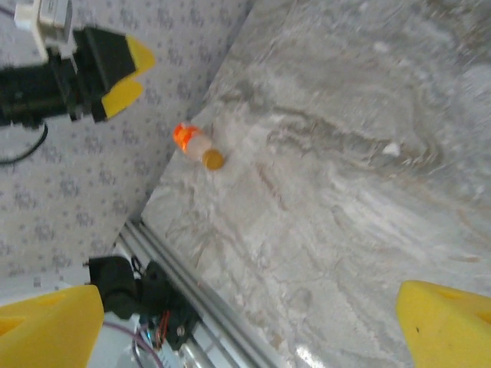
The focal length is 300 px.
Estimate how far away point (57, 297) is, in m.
0.082
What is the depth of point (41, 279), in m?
0.421
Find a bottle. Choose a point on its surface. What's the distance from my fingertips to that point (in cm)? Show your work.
Where the fingertips would meet: at (249, 297), depth ≈ 9.3 cm
Bottle: at (189, 138), depth ≈ 60.9 cm
Ahead = object depth - fingertip depth = 60.9 - 9.3 = 51.6 cm
Right of the fingertips ≈ -11.6 cm
Down from the fingertips ≈ -12.9 cm
Straight-line distance = √(ahead² + right² + down²) = √(51.6² + (-11.6)² + (-12.9)²) = 54.4 cm
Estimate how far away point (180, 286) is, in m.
0.544
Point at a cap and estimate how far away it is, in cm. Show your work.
Location: (212, 159)
Edge pixels: (205, 152), (220, 167)
Apparent size = √((220 - 205)² + (167 - 152)²) = 21 px
Physical size ≈ 4.2 cm
Distance from the camera = focal length · physical size / apparent size = 300 · 4.2 / 21 = 60.0 cm
